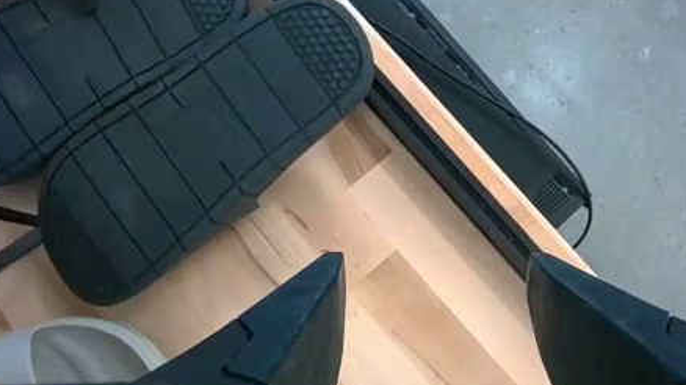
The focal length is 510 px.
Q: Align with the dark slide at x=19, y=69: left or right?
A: Left
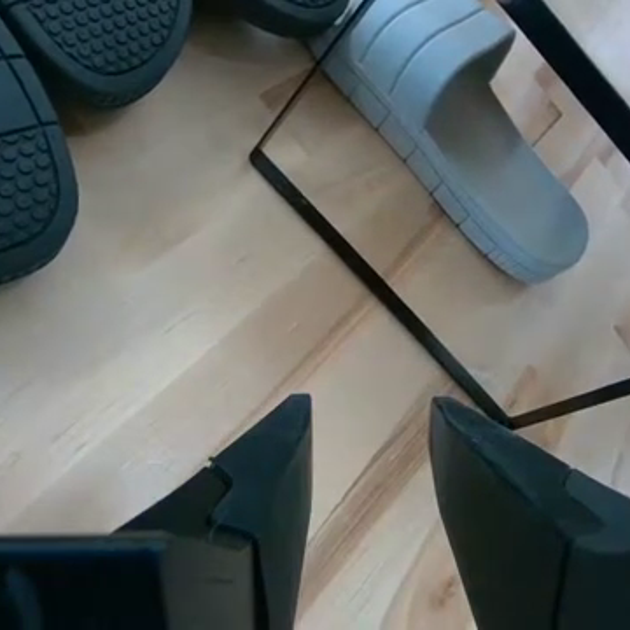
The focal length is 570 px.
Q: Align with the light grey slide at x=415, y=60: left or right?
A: Right
